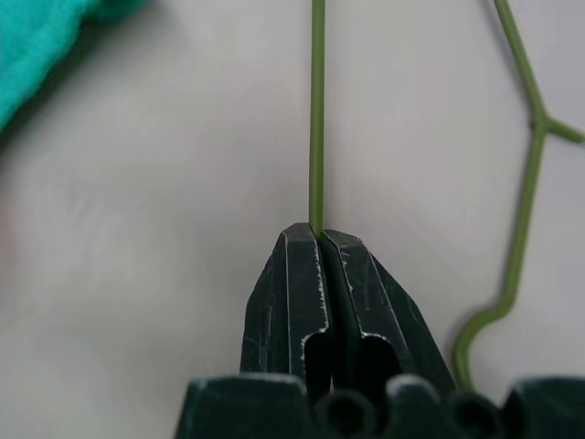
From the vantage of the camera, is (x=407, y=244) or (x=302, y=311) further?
(x=407, y=244)

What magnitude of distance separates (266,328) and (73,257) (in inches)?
2.71

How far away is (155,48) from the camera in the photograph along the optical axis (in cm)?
11.6

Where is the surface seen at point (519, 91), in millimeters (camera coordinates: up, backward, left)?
(45, -130, -84)

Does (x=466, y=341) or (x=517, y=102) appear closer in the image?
(x=466, y=341)

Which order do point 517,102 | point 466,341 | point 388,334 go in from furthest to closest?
point 517,102
point 466,341
point 388,334

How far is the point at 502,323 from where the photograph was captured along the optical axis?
0.336 feet

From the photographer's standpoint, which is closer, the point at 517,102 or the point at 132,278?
the point at 132,278

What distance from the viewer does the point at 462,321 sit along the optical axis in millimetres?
101

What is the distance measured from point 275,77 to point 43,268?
0.287ft

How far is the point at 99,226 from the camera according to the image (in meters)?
0.10

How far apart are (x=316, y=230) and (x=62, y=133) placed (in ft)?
0.27

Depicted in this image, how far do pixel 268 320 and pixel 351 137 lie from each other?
2.74 inches

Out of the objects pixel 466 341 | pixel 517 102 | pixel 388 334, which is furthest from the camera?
pixel 517 102

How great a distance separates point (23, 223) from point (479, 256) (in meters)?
0.13

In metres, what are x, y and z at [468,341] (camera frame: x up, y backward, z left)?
(-0.034, -0.099, -0.049)

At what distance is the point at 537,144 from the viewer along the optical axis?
0.12 metres

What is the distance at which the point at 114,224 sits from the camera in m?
0.10

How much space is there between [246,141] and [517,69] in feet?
0.34

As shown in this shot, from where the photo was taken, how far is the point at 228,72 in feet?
0.38

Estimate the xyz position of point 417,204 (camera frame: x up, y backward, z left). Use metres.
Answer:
(0.004, -0.112, -0.040)

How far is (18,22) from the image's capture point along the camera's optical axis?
10.7cm

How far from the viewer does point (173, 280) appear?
0.327 feet
